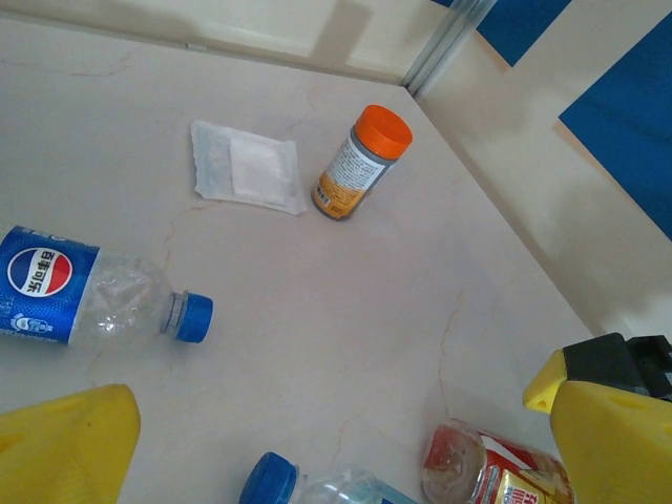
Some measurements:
Operator: If the orange-capped jar and the Pepsi-labelled bottle located at [74, 299] were towed in a line straight toward the camera, would the orange-capped jar be in front?
[A] no [B] yes
Robot: [A] no
Operator: Rotate the picture so its right edge becomes the top. Is the orange-capped jar now above or below the Pepsi-labelled bottle located at [74, 299]?
[A] above [B] below
Robot: [A] above
Operator: First claim: the orange-capped jar is closer to the camera than the blue-capped bottle located at [305, 488]. Second claim: the blue-capped bottle located at [305, 488] is closer to the camera than the orange-capped jar. Which should be rejected, the first claim or the second claim?
[A] the second claim [B] the first claim
Robot: [B] the first claim
Operator: Viewing this photo upside down, on which side of the Pepsi-labelled bottle located at [74, 299] does the orange-capped jar appear: right or left?
[A] right [B] left
Robot: [B] left
Operator: If the photo were a map with north at the top, would the blue-capped bottle located at [305, 488] be north of the orange-capped jar?
[A] no [B] yes
Robot: [A] no
